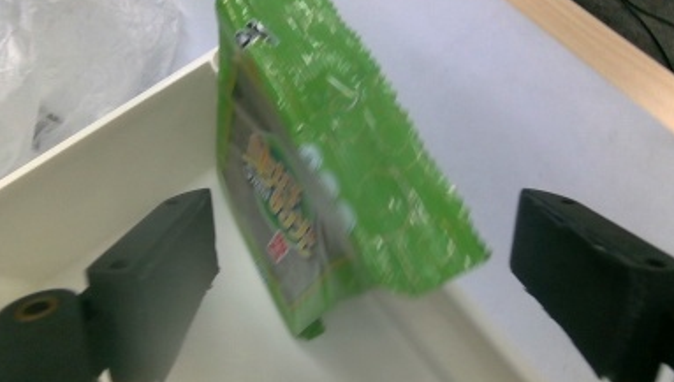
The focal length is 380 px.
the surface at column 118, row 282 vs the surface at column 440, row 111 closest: The surface at column 118, row 282
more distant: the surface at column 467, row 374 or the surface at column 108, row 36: The surface at column 108, row 36
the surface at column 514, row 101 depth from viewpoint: 25.1 cm
